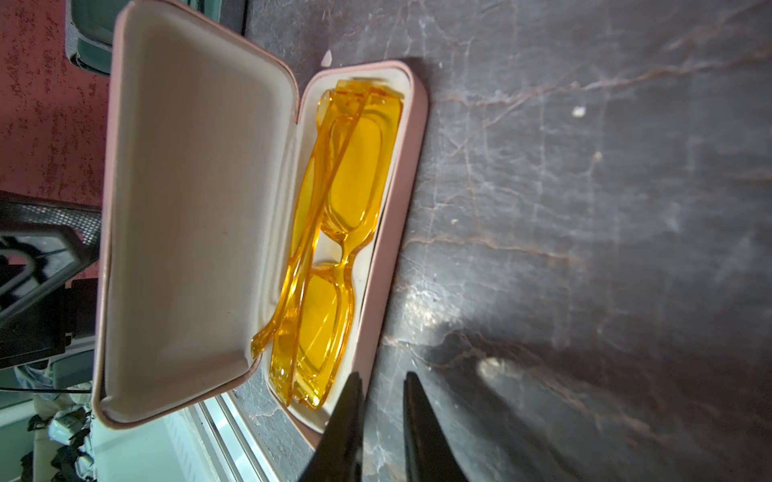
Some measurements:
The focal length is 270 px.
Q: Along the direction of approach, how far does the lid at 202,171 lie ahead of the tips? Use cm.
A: Measured along the approach axis, the fingertips are short of the lid at 202,171 by 5.4 cm.
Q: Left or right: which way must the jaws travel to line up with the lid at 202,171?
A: The lid at 202,171 lies to the gripper's left.
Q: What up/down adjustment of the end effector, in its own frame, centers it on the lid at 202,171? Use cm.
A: For the arm to point straight at the lid at 202,171, its up/down shift in the end effector's frame is 5.9 cm up.
